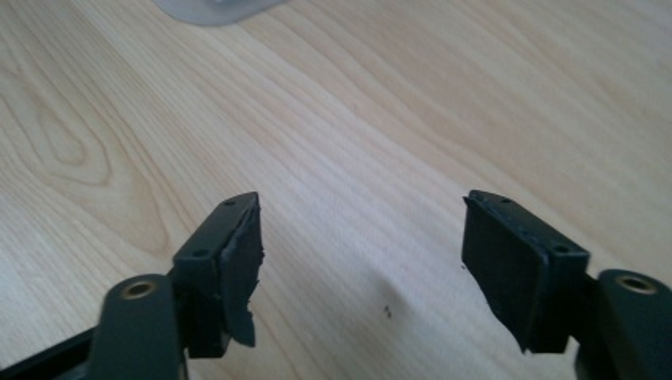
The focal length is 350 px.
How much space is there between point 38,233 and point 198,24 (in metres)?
0.120

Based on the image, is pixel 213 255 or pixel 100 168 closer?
pixel 213 255

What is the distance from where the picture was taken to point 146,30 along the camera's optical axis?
16.8cm

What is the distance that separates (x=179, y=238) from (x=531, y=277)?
4.40 inches

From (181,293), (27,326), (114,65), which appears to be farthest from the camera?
(114,65)

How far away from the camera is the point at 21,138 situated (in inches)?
5.22

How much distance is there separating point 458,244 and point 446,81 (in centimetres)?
9.2

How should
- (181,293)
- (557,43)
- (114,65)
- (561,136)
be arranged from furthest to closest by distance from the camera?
(557,43)
(561,136)
(114,65)
(181,293)

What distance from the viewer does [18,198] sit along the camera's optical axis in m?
0.122

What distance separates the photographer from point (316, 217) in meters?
0.137

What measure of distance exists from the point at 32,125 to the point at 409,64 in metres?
0.174

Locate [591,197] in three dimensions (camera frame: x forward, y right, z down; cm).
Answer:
(16.4, 12.3, 0.3)

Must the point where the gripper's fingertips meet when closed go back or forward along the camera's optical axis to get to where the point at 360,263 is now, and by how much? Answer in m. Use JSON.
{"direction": "forward", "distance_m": 0.019}

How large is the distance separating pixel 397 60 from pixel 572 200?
0.365ft

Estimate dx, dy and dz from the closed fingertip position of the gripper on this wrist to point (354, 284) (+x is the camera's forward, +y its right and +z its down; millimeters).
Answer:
(15, -2, 26)

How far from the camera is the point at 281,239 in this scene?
0.429 ft

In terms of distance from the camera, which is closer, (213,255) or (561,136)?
(213,255)

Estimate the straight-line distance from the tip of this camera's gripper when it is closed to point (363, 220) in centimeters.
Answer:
2.8

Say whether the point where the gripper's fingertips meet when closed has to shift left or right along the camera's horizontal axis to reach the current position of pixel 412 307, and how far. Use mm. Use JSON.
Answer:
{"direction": "right", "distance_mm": 20}

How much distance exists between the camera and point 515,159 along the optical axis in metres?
0.167

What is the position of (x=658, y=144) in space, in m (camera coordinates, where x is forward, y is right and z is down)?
(0.187, 0.177, -0.025)

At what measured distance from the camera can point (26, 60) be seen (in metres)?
0.149

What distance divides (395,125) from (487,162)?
0.047 meters

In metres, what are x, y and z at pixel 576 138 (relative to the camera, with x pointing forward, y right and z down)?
(0.180, 0.127, -0.028)

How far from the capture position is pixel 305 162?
0.148m

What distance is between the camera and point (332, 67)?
17.6cm

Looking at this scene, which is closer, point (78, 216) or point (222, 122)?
point (78, 216)
